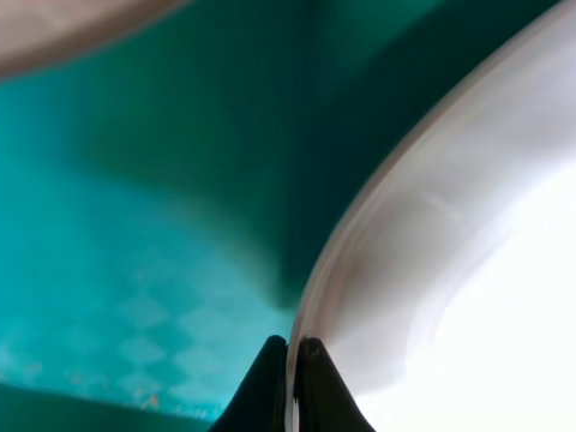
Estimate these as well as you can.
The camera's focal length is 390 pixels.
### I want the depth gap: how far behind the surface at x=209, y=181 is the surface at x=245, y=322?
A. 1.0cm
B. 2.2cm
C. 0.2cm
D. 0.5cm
B

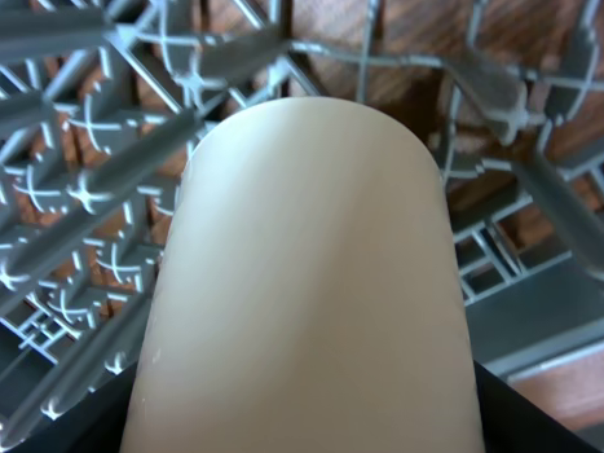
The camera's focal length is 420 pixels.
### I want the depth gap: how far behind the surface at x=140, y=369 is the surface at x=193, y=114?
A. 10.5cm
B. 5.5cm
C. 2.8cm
A

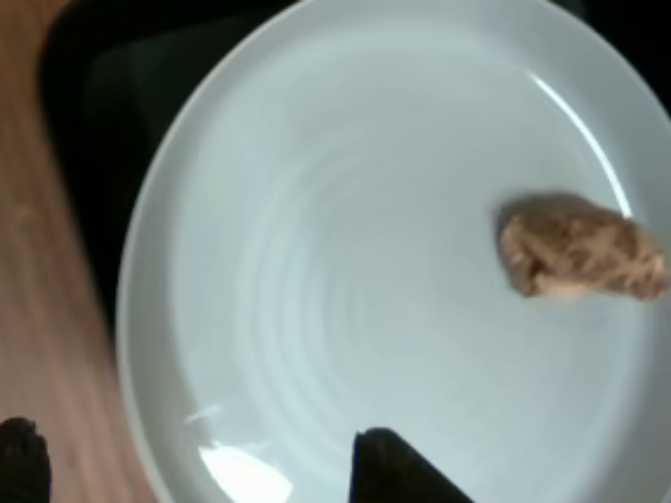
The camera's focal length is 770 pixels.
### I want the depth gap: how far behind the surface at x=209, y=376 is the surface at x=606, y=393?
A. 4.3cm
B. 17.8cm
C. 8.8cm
A

